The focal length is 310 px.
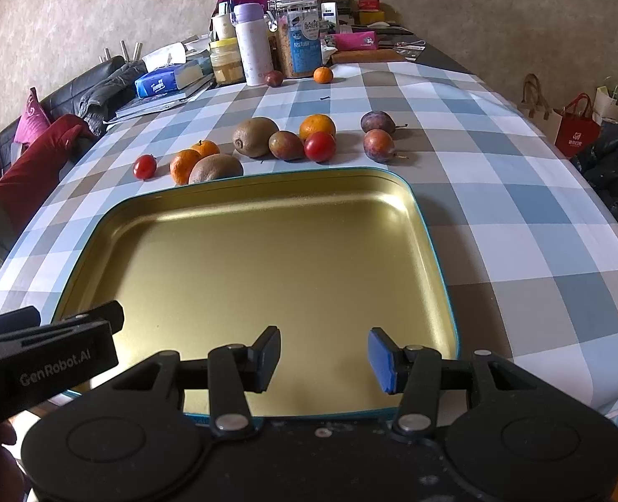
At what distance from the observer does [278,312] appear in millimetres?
223

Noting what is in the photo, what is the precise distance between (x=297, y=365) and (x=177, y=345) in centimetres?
9.4

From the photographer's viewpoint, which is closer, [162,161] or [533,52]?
[162,161]

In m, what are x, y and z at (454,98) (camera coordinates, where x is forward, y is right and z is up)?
(0.463, 0.256, 0.274)

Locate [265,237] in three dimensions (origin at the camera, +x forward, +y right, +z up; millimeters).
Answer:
(275, -38, 12)

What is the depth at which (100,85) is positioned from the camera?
2.562ft

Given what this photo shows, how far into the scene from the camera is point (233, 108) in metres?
0.527

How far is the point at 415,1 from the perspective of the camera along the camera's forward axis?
1213mm

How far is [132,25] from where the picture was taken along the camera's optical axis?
52.76 inches

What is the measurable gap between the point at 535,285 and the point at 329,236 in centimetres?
18.1

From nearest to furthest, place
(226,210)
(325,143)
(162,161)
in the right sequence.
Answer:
(226,210) → (325,143) → (162,161)

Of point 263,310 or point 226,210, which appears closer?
point 263,310

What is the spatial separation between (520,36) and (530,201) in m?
1.869

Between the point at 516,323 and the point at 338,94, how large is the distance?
0.474 m

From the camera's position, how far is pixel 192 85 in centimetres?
66.4

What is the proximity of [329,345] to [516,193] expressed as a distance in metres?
0.256

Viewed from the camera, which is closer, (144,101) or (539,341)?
(539,341)

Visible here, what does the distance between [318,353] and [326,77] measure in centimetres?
53.9

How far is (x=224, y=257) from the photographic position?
26.5cm

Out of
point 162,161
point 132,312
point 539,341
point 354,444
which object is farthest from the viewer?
point 162,161

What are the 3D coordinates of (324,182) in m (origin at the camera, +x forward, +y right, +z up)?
(0.285, 0.014, 0.064)

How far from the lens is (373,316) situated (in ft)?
0.687

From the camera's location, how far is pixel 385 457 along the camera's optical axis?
0.046 meters
